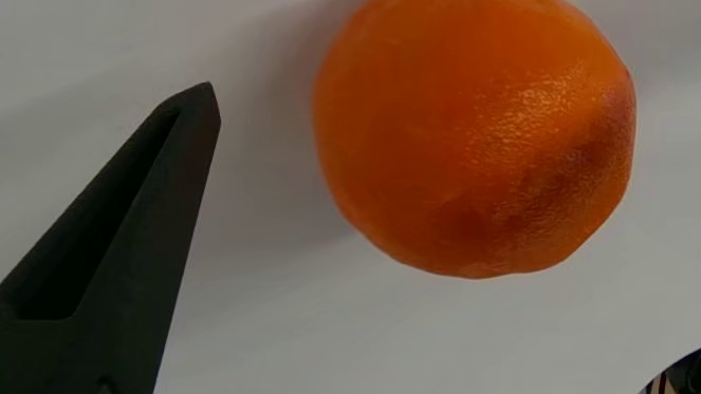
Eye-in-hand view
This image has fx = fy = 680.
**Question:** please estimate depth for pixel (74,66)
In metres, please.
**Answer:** 0.178

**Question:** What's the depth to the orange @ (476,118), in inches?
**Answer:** 5.1

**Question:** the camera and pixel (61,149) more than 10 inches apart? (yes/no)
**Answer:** No.

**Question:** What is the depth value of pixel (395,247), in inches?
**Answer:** 6.0

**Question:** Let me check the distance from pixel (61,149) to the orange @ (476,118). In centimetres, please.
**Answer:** 11.5

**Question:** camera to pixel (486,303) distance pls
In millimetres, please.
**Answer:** 249

